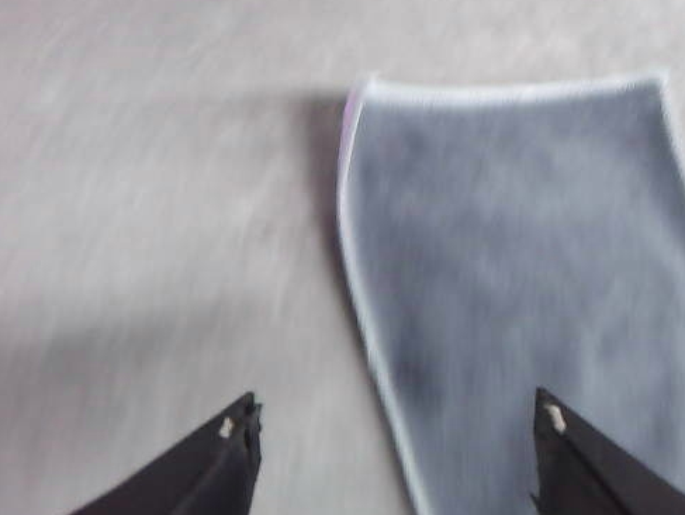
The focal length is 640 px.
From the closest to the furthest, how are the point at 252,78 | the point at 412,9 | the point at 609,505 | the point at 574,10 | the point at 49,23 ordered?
the point at 609,505 → the point at 49,23 → the point at 252,78 → the point at 412,9 → the point at 574,10

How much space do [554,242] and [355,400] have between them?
0.142 m

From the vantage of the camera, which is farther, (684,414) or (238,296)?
(684,414)

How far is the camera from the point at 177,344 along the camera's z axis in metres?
0.237

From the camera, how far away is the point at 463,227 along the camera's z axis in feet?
1.001

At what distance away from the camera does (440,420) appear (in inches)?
10.13

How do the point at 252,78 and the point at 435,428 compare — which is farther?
the point at 252,78

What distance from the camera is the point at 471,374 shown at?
27.2 centimetres

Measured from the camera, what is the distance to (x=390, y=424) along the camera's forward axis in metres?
0.251

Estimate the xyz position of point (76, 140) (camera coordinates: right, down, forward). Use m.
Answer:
(-0.100, -0.044, 0.252)

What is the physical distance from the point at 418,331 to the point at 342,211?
2.44 inches

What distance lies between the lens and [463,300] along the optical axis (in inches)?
11.33

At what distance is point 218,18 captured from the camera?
29.9 centimetres

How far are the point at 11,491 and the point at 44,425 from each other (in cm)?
2.1

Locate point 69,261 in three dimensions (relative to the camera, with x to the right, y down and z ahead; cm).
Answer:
(-9.5, 0.1, 23.4)

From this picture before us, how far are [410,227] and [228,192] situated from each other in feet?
0.272

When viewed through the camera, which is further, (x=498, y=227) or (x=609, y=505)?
(x=498, y=227)

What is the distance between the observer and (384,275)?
278 millimetres

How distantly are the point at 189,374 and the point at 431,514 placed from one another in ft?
0.339

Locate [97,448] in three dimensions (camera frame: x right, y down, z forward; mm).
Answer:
(-79, 62, 215)

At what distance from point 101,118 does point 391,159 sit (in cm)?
12.6

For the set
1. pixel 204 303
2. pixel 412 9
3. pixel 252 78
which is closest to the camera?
pixel 204 303

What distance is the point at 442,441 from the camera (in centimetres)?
25.3
